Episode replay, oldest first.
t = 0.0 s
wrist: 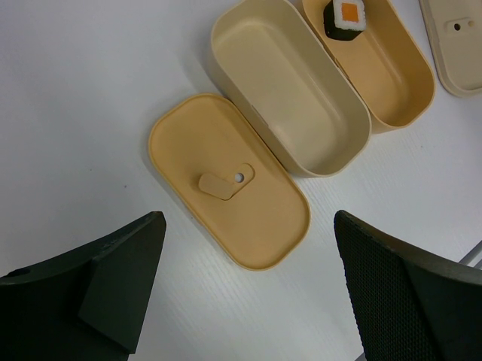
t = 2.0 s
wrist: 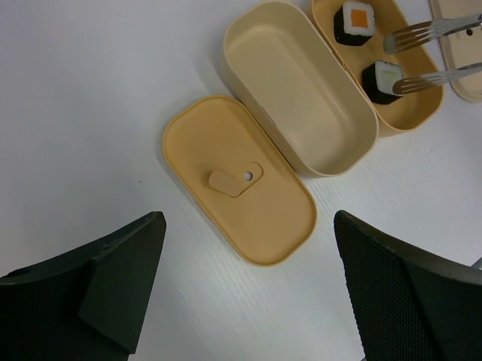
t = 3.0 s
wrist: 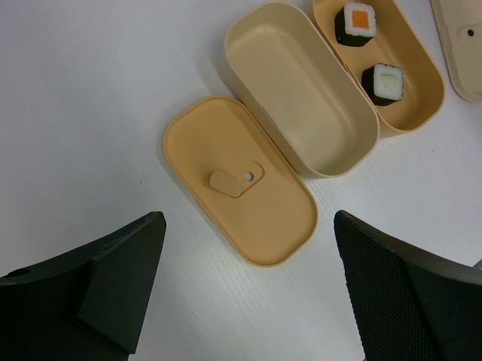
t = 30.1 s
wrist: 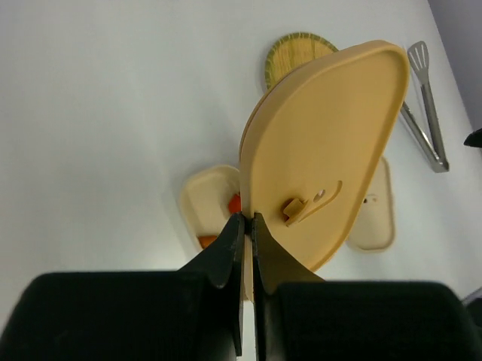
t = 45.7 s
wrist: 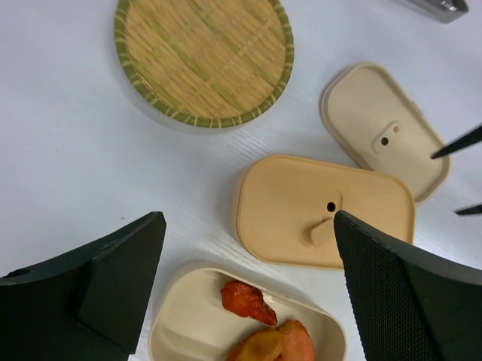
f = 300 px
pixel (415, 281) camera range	3 inches
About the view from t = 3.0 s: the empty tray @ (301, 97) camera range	13 inches
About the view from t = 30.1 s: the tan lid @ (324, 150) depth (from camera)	6 inches
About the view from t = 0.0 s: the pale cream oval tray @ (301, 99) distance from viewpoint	13 inches
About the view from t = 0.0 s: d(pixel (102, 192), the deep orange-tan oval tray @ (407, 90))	14 inches
